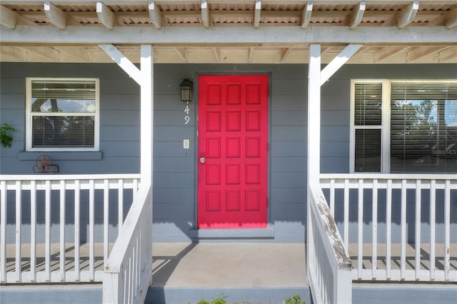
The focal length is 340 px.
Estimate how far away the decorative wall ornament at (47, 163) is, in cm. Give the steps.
Opposite edges: (32, 167), (59, 167)
Actual span ≈ 32.8 cm
Span in the image = 59 − 32 = 27 px
Distance from the camera = focal length × actual span ÷ span in the image = 340 × 32.8 ÷ 27 = 413.0 cm
